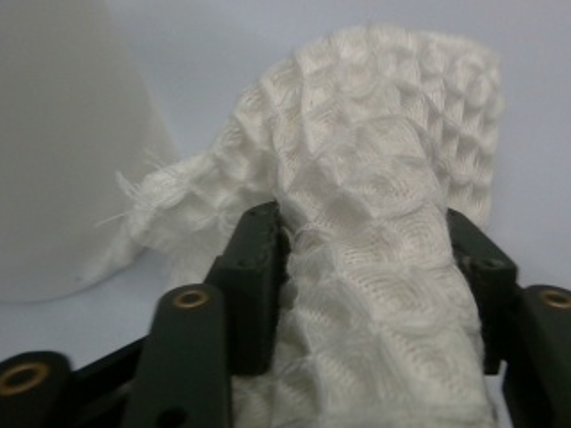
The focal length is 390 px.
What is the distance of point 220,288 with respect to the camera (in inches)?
2.87

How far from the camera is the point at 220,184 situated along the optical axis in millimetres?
116

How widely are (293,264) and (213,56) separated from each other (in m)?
0.166

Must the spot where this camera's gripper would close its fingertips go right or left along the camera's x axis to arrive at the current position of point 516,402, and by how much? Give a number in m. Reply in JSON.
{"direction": "right", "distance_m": 0.021}

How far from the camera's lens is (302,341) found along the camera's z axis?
70mm

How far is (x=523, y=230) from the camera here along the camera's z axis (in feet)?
0.518

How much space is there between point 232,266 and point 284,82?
55 mm

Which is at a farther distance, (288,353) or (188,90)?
(188,90)

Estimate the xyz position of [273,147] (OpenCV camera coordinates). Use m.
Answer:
(-0.003, -0.017, 0.097)

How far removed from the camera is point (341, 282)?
0.068 m

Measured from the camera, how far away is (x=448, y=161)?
11.5cm

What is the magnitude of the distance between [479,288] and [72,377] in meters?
0.068

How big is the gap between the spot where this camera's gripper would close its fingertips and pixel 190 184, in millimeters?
51

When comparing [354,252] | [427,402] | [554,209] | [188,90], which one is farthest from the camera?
[188,90]

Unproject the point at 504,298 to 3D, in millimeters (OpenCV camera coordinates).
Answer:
(41, 16, 69)

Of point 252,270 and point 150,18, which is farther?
point 150,18

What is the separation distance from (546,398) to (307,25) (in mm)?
209

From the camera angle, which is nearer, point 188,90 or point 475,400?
point 475,400

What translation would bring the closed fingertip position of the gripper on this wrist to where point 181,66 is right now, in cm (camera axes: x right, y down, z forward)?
(-7.3, -8.5, 10.0)

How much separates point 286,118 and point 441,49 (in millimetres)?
51

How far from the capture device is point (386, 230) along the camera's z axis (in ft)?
0.238

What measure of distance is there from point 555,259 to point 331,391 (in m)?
0.139

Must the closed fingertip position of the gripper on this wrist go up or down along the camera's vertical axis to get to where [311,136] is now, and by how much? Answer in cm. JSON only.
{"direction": "up", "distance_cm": 2.4}

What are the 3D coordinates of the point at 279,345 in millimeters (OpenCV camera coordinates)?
(-1, 25, 75)

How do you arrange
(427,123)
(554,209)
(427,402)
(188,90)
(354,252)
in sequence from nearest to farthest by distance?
(427,402), (354,252), (427,123), (554,209), (188,90)

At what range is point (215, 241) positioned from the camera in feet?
0.403

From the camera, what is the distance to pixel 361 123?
87 mm
